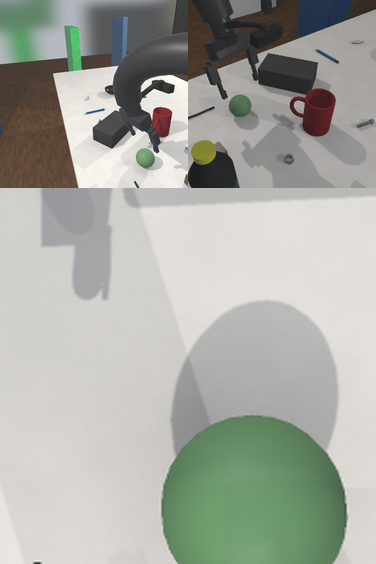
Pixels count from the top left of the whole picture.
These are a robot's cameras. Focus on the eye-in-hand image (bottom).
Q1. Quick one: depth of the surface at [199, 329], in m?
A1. The surface at [199, 329] sits about 0.226 meters away.

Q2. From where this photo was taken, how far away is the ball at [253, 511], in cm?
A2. Roughly 18.0 centimeters.

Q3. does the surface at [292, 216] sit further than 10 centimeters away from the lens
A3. yes

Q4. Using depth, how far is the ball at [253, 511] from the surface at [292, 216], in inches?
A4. My estimate is 4.0 inches.

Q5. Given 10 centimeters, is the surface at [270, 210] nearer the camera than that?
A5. no

